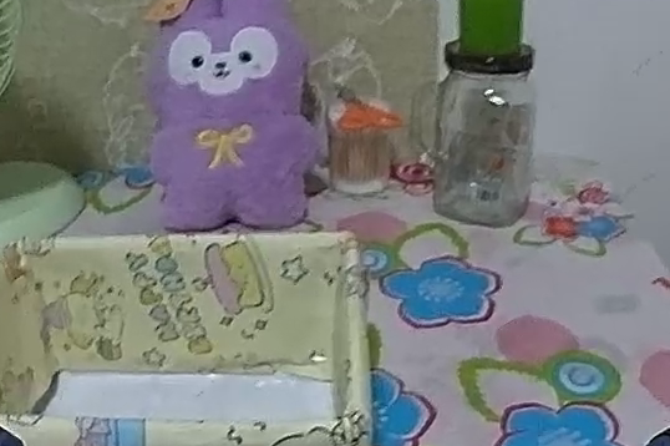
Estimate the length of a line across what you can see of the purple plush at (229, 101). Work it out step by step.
True size ≈ 12.4 cm
Edge pixels: (154, 106), (302, 98)
Apparent size = √((302 - 154)² + (106 - 98)²) = 148 px
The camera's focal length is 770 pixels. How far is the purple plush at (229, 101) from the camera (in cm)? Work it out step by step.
Depth = focal length × true size / apparent size = 770 × 12.4 / 148 = 64.5 cm
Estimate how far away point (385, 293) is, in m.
0.531
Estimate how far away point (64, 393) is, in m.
0.422
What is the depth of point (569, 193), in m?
0.666
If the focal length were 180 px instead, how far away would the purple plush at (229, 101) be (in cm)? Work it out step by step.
Depth = focal length × true size / apparent size = 180 × 12.4 / 148 = 15.1 cm
